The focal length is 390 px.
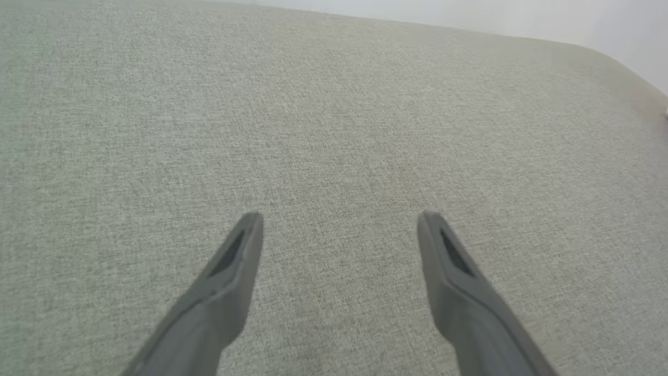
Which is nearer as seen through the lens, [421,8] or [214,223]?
[214,223]

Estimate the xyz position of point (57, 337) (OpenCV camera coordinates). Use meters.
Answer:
(-0.089, 0.048, 0.123)

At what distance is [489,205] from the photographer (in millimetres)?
222

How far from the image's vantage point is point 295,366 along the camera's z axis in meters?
0.14

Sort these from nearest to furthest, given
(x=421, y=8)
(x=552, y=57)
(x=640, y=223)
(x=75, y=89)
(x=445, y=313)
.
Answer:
(x=445, y=313) < (x=75, y=89) < (x=640, y=223) < (x=552, y=57) < (x=421, y=8)

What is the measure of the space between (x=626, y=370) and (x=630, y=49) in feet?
3.19

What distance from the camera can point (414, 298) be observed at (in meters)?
0.17

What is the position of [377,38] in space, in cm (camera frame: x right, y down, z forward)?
(3.8, -13.4, 34.7)

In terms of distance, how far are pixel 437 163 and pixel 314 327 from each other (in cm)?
12.8

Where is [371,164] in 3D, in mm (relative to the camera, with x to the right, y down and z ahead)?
(20, -13, 214)

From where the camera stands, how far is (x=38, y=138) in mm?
170

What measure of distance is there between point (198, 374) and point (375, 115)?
20.2 cm

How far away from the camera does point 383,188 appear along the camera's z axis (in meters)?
0.20

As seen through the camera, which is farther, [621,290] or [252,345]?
[621,290]

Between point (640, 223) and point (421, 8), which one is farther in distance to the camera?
point (421, 8)

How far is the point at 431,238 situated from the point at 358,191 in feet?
0.36

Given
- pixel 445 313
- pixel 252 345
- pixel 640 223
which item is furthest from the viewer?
pixel 640 223

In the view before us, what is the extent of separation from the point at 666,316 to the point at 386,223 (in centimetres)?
17.4

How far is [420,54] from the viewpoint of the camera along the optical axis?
345mm

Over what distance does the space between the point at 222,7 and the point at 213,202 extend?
0.22 m

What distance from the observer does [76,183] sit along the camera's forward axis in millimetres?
159

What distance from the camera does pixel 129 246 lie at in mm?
148

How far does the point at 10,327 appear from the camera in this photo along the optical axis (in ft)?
0.40
